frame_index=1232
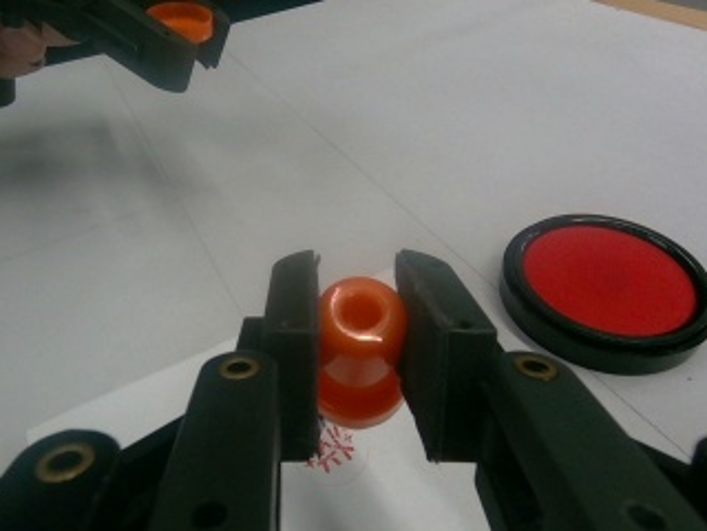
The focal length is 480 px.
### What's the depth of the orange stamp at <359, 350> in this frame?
Approx. 8.4 cm.

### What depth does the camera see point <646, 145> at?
Approx. 26.4 cm.

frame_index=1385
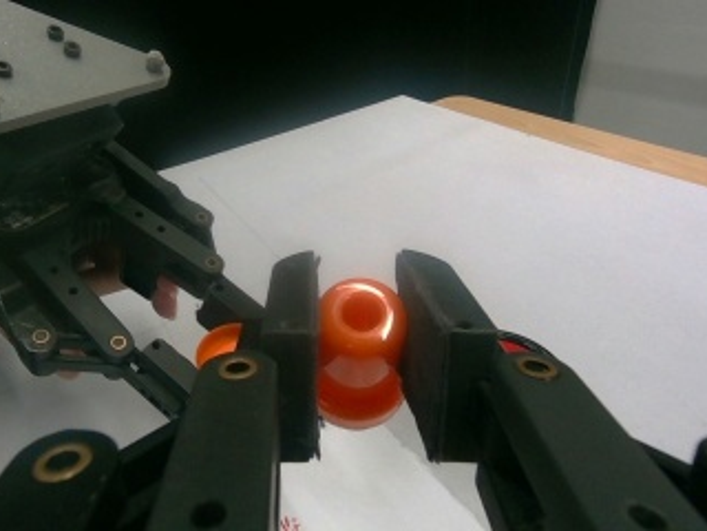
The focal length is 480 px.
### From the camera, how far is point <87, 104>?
Approx. 12.7 cm.

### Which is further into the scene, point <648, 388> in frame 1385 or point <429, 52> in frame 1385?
Point <429, 52> in frame 1385.

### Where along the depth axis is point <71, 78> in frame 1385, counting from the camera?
Approx. 12.6 cm.

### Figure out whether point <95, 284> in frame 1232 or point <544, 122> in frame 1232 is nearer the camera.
Point <95, 284> in frame 1232.

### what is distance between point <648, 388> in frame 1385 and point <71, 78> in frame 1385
Approx. 26.5 cm.

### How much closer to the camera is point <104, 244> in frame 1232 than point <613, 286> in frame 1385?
7.3 cm.

